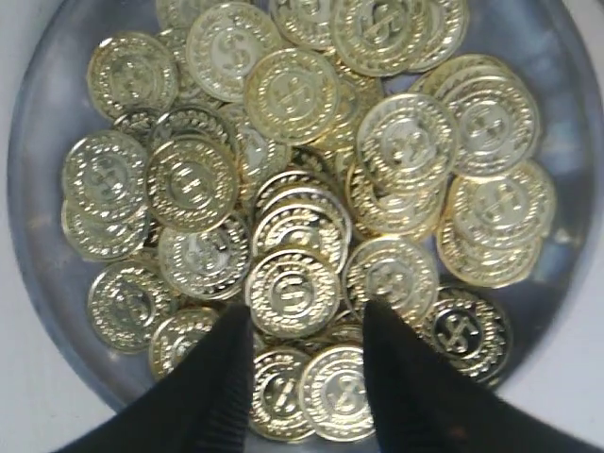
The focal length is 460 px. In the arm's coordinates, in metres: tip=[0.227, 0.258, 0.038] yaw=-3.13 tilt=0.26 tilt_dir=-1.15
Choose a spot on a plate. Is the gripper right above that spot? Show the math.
Plate: at (38, 237)
Going straight down, the gripper lands at: (316, 286)
Offset right in the picture: about -0.104 m
Offset up in the picture: about 0.013 m
Picture right, in the arm's axes = (cos(yaw), sin(yaw)) = (cos(-3.13), sin(-3.13)) = (-1.000, -0.012)
Picture up, in the arm's axes = (-sin(yaw), cos(yaw)) = (0.012, -1.000)
Move = offset right * picture right + offset up * picture up = -0.104 * (-1.000, -0.012) + 0.013 * (0.012, -1.000) = (0.104, -0.012) m
New position = tip + move = (0.227, 0.258) + (0.104, -0.012) = (0.331, 0.246) m
Length of the move = sqrt(0.104^2 + (-0.012)^2) = 0.105 m
Lined up (within 0.02 m)? 0.105 >= 0.02, so no
